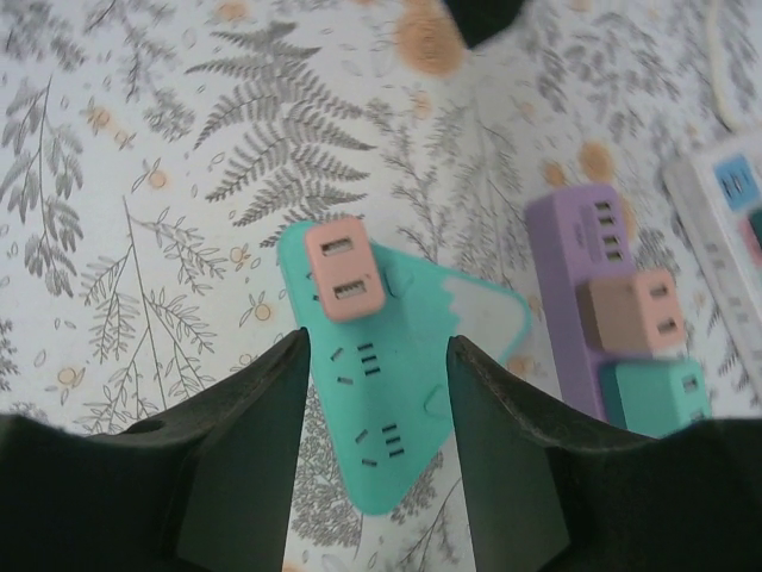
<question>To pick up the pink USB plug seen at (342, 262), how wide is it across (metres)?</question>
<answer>It measures about 0.025 metres.</answer>
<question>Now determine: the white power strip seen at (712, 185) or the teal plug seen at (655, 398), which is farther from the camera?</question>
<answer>I think the white power strip.</answer>
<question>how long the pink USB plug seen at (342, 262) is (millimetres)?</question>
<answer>Roughly 40 millimetres.</answer>
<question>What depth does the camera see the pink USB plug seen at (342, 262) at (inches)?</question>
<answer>About 7.4 inches from the camera.</answer>
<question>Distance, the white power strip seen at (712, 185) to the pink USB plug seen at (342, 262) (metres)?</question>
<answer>About 0.282 metres, straight-line.</answer>
